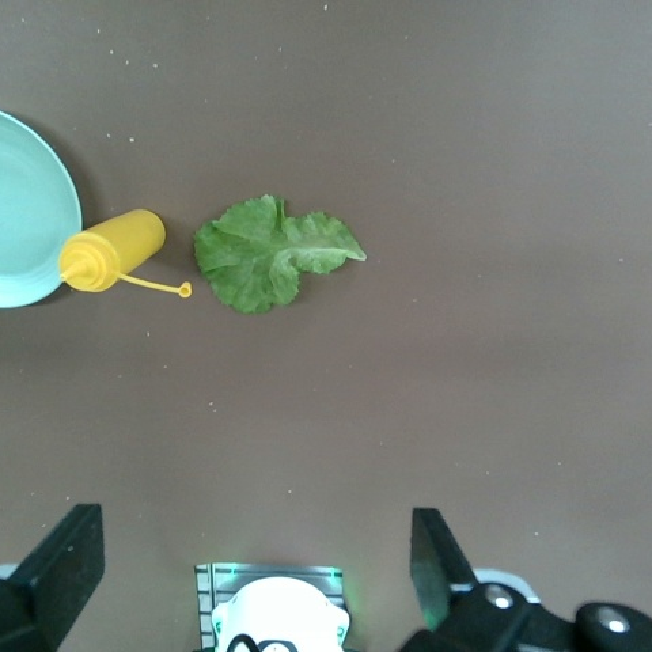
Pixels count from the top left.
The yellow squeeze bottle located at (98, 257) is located 29.2 centimeters from the end effector's fingertips.
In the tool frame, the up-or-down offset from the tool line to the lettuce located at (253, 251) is 9.4 centimeters up.
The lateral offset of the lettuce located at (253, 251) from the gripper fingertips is 3.0 centimeters left.
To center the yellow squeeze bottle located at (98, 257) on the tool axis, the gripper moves 13.6 centimeters left and 8.6 centimeters up.
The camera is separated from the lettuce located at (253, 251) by 53.0 centimeters.
